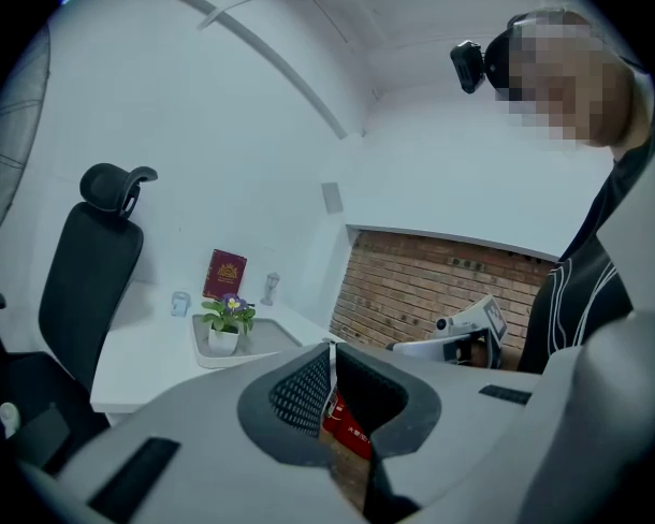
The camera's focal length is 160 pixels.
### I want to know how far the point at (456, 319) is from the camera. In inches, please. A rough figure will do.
7 in

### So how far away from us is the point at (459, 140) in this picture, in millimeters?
756 mm

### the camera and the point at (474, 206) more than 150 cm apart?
No

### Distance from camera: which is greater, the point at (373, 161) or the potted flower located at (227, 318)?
The point at (373, 161)

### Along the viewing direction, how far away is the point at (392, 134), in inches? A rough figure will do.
42 in

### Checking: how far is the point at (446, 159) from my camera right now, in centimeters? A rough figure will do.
80 cm

